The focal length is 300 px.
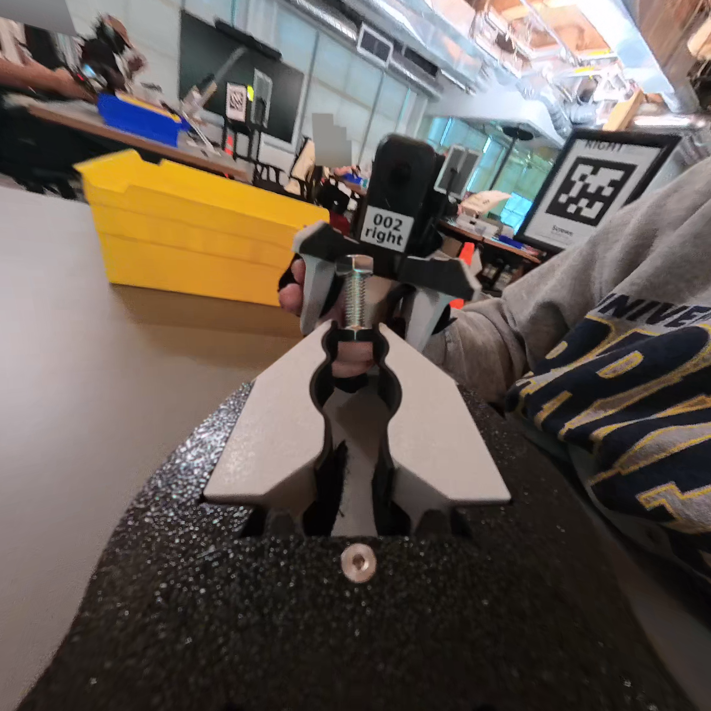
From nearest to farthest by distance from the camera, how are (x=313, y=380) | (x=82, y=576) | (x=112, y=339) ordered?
(x=313, y=380) < (x=82, y=576) < (x=112, y=339)

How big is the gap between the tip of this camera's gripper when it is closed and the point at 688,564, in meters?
0.260

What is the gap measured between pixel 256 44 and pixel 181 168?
5652mm

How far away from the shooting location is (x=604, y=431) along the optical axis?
0.212 metres

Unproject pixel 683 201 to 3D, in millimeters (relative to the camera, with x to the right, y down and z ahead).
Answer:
(263, -123, 239)

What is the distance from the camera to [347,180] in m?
3.997

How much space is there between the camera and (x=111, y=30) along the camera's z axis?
95.44 inches

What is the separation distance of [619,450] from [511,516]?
0.209m

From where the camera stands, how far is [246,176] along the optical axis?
144.9cm

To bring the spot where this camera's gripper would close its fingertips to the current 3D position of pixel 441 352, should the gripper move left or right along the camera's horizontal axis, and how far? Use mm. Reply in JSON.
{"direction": "right", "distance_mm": 89}

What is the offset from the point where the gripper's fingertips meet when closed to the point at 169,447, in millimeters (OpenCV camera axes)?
(-111, 70, 26)

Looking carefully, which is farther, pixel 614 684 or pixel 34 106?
pixel 34 106

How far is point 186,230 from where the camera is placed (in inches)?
11.37

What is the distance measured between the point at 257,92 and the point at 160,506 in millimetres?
3002

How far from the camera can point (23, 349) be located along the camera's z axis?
0.203 metres

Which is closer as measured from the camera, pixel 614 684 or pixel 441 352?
pixel 614 684

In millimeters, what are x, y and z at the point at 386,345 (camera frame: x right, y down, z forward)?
(12, -4, 115)

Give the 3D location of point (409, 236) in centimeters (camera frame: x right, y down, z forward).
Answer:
(4.4, -9.8, 24.6)

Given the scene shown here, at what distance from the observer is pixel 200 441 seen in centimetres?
7.5

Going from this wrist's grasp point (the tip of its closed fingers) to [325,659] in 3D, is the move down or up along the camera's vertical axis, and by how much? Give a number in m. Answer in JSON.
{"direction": "down", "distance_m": 0.056}

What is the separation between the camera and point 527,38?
13.289 ft

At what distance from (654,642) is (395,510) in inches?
6.46

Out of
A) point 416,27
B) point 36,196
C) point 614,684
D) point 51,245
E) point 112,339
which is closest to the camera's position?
point 614,684

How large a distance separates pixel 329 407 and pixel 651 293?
0.889 ft

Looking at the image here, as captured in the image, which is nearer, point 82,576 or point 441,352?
point 82,576

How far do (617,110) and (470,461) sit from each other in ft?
18.750

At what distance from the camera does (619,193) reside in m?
0.766
